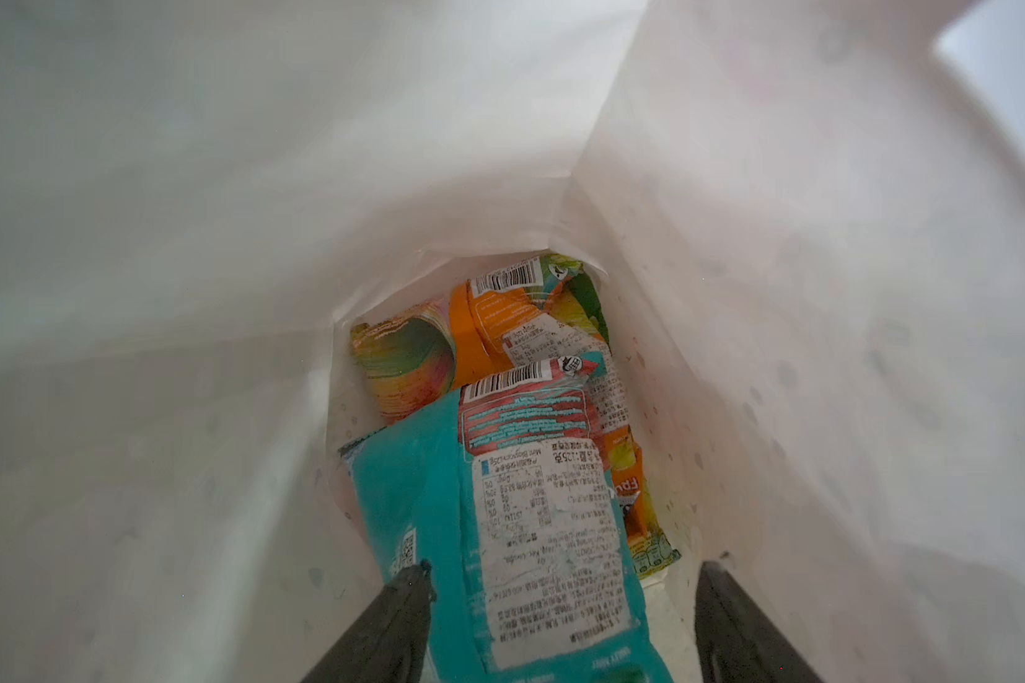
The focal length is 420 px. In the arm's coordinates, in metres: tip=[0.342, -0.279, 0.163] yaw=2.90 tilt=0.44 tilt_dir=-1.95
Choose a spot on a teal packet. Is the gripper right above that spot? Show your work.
Teal packet: pixel (483, 481)
Going straight down, the gripper lands at: (545, 521)
Error right in the image ≈ -0.021 m
Error up in the image ≈ 0.009 m
Image right, in the arm's axes = (cos(yaw), sin(yaw)) = (cos(2.90), sin(2.90)) = (-0.971, 0.239)
Image up, in the arm's axes = (-sin(yaw), cos(yaw)) = (-0.239, -0.971)
Move = error right * image right + error up * image up = -0.021 * (-0.971, 0.239) + 0.009 * (-0.239, -0.971) = (0.018, -0.014) m
Target = tip + move = (0.342, -0.279) + (0.018, -0.014) = (0.360, -0.293) m
Length of the move = sqrt(0.018^2 + (-0.014)^2) = 0.023 m
Lined up (within 0.02 m)? 0.023 >= 0.02, so no
